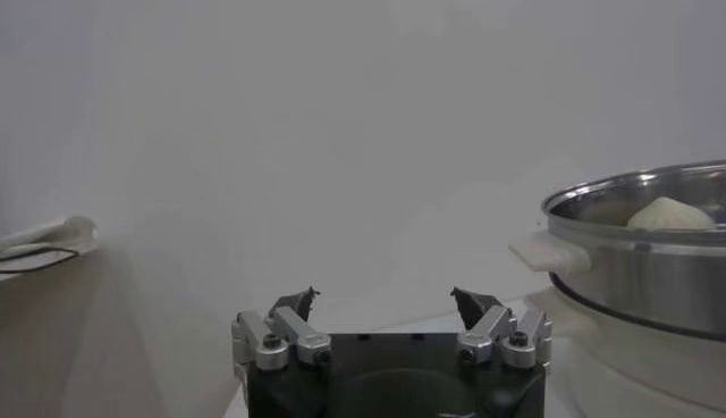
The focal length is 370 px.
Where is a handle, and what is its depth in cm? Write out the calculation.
Pixel: (548, 255)
Edge pixels: (515, 240), (585, 271)
Apparent span = sqrt((585 - 515)**2 + (271 - 240)**2) = 77 px
Physical span ~ 7.4 cm
Depth = focal length * physical span / apparent span = 370 * 7.4 / 77 = 35.6 cm
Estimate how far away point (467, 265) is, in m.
0.677
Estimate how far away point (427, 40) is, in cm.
59.3
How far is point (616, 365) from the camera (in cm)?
31.0
